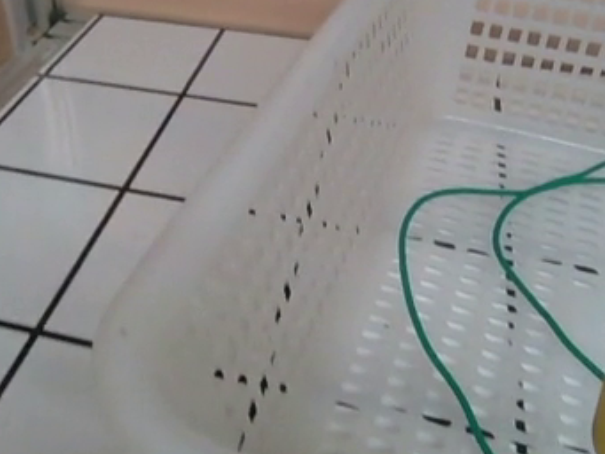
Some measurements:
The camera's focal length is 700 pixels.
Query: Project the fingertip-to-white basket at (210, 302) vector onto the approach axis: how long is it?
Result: approx. 3.6 in
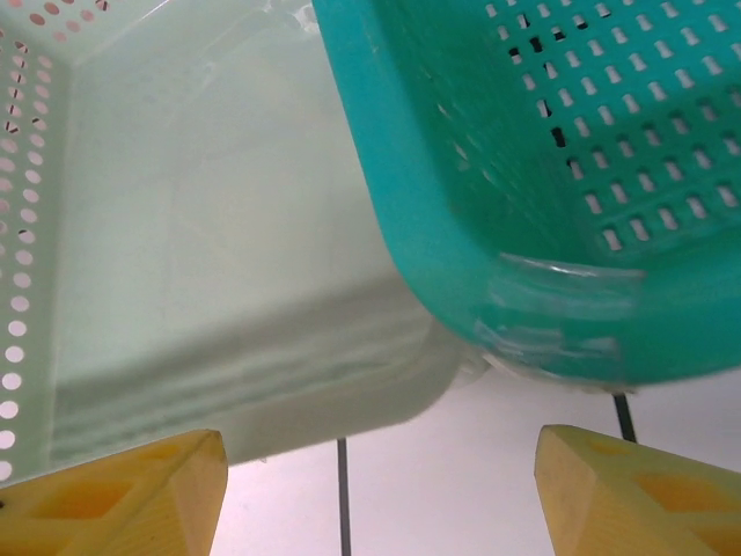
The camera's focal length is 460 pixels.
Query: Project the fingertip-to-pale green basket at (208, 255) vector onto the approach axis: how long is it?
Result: approx. 5.8 in
